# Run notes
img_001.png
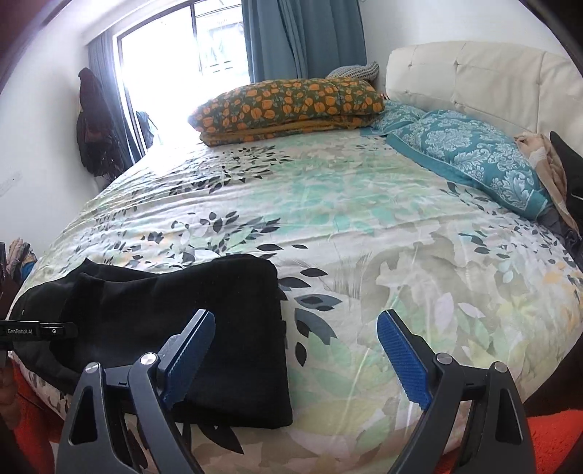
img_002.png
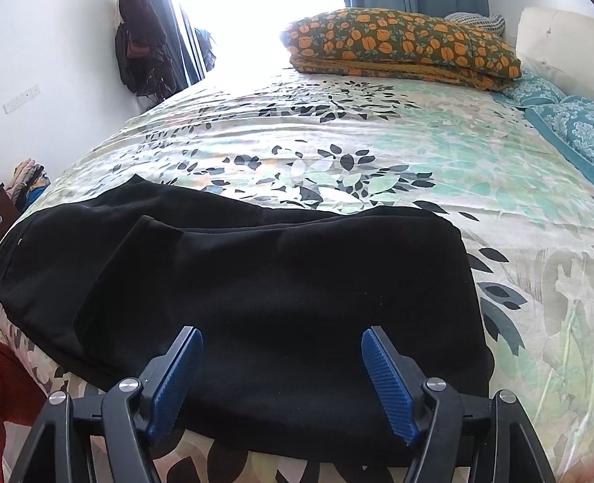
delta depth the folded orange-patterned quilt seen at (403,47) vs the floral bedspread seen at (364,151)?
Around 0.345 m, I think.
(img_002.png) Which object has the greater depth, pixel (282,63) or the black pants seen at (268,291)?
Pixel (282,63) is further away.
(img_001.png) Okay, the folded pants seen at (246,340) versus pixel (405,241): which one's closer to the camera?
The nearer one is the folded pants seen at (246,340).
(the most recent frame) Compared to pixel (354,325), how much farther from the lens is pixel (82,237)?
My estimate is 0.088 m.
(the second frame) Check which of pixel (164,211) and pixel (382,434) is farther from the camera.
Probably pixel (164,211).
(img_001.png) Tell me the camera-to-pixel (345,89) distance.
Roughly 0.834 m.
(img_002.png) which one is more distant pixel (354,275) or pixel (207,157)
Pixel (207,157) is further away.
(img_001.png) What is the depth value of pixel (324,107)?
The camera is 0.874 m from pixel (324,107).
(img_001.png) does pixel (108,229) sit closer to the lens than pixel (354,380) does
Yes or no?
no
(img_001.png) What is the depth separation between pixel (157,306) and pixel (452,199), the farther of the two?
The gap is 0.175 m.
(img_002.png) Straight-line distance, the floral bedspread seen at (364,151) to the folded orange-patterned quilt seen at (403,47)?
~0.721 m
